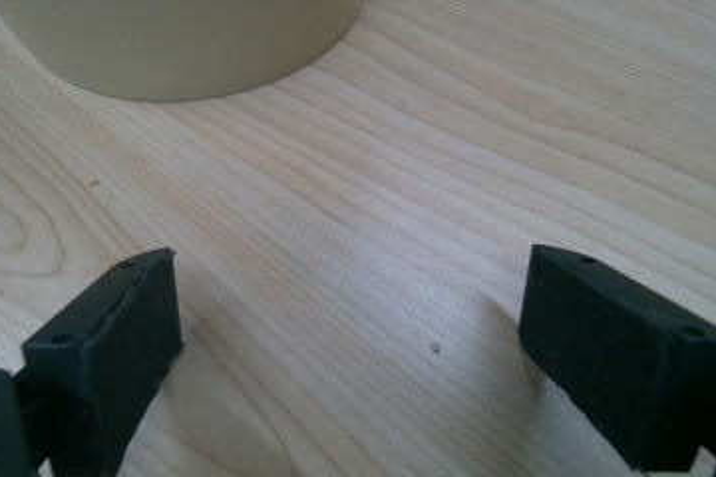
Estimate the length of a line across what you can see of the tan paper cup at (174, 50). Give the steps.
True size ≈ 9.4 cm
Endpoints: (30, 50), (325, 50)
Size in the image = 325 − 30 = 295 px
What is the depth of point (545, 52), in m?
0.149
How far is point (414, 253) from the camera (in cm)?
11.2
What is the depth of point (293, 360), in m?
0.099
